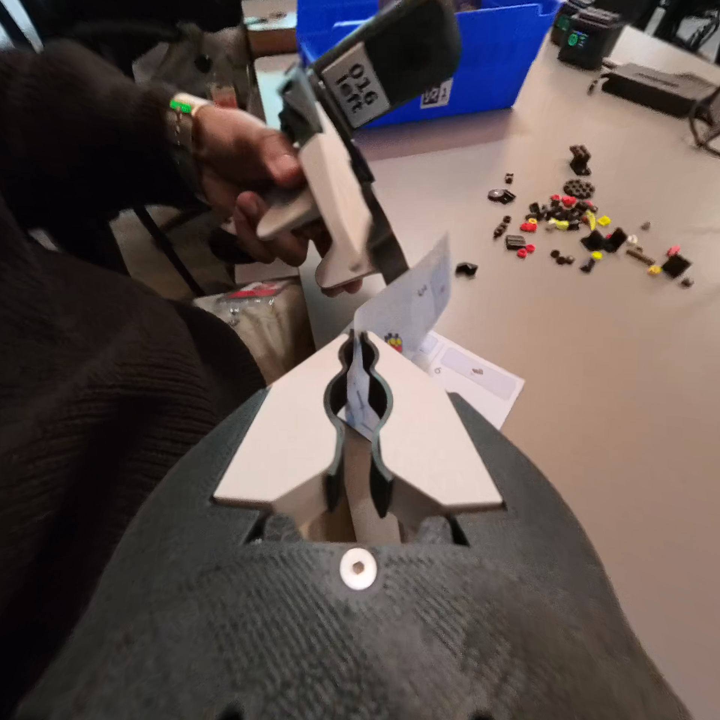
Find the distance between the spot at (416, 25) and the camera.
About 169 millimetres.
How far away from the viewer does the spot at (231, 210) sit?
That's 230 millimetres.
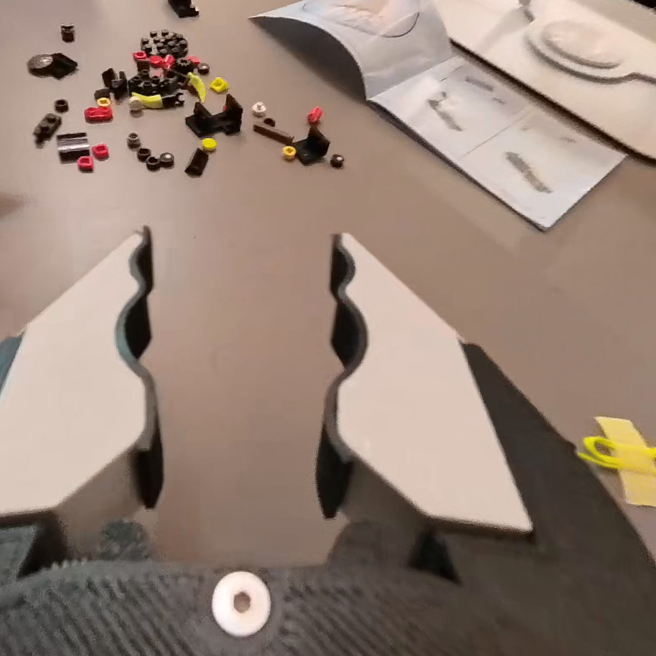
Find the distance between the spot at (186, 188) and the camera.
About 235 millimetres.
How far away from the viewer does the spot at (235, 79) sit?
That's 290 millimetres.
